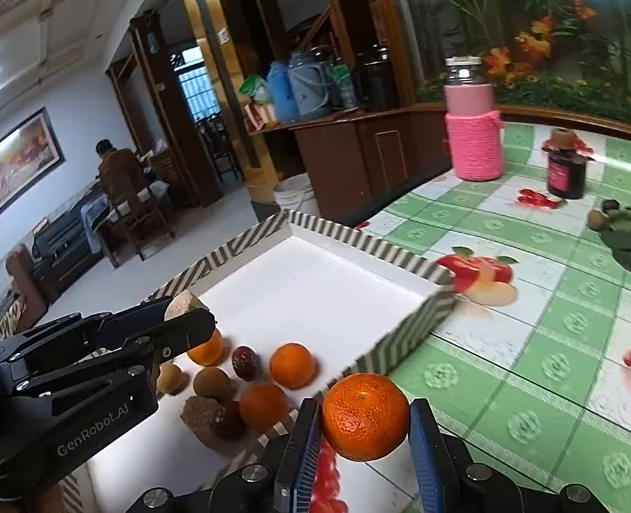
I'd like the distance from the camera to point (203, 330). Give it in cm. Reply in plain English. Along the camera's viewing axis, point (203, 330) is 17.0 cm out.
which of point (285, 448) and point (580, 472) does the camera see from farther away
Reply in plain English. In terms of distance to the camera, between point (285, 448) and point (580, 472) the larger belongs to point (580, 472).
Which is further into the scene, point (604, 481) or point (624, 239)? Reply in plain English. Of point (604, 481) and point (624, 239), the more distant from the viewpoint is point (624, 239).
